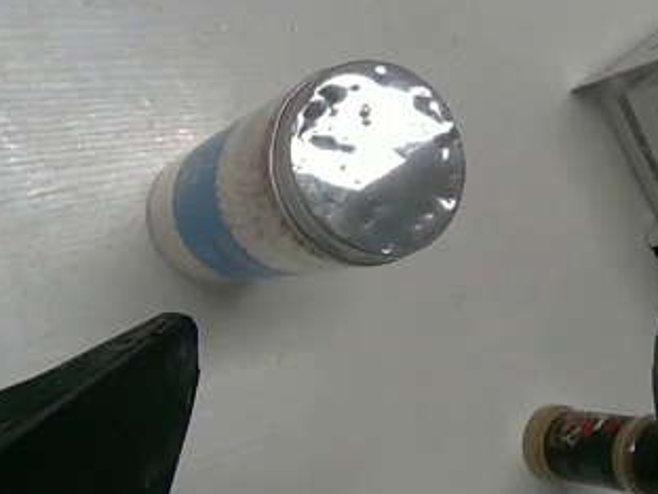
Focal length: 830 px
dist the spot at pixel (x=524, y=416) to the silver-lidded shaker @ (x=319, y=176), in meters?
0.254 meters or so.
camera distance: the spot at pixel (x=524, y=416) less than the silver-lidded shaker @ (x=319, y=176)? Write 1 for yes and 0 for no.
0
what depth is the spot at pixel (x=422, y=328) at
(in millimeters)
About 409 millimeters.
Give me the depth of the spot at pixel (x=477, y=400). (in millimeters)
Somewhere near 418 millimeters.
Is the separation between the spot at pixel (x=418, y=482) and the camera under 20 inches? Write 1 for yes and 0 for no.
1
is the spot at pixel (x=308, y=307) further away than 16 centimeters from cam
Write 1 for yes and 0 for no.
1
